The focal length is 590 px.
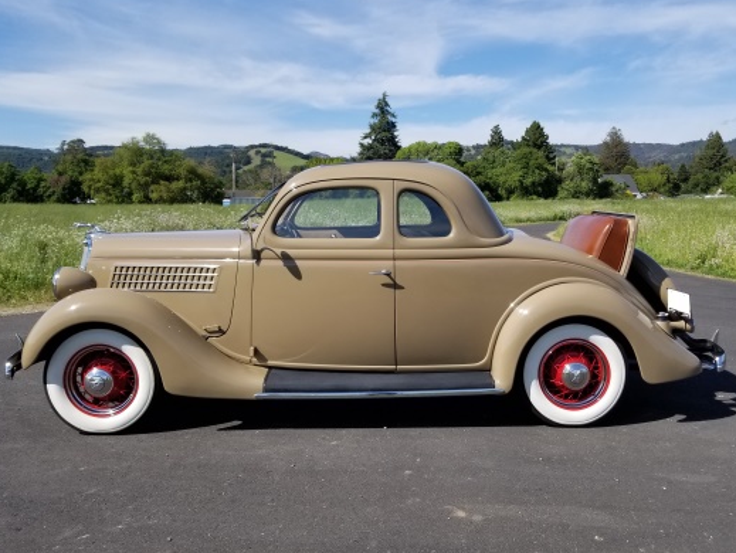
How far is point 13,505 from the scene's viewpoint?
311 cm

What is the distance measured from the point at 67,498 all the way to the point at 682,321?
414 centimetres

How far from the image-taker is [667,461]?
3476 millimetres

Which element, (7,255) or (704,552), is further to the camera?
(7,255)

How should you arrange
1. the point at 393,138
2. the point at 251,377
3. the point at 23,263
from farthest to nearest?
the point at 393,138 > the point at 23,263 > the point at 251,377

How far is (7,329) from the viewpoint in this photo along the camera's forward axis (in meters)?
7.00

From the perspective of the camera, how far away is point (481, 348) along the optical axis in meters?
4.10

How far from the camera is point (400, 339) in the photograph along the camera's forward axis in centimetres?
408

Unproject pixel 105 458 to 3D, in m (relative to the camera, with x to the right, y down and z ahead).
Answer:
(-1.57, 1.09, 3.67)

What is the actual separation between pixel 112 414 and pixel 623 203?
46.9m

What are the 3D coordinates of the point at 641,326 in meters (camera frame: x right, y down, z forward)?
(1.84, 0.34, 3.93)

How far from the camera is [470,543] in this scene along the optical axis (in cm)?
270

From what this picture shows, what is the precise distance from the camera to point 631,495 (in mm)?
3083

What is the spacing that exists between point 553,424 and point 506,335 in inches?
27.6

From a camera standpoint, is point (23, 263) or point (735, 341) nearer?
point (735, 341)

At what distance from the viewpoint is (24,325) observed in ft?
23.8

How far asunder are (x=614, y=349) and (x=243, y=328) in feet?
8.32

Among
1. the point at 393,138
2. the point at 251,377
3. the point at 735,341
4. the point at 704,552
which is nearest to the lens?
the point at 704,552

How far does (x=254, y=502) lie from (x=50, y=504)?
103 cm

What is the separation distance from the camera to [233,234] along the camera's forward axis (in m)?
4.40

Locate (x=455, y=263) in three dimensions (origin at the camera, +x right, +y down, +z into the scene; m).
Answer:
(0.60, -0.09, 4.02)

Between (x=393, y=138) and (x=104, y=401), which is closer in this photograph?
(x=104, y=401)

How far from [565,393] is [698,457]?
0.87 m
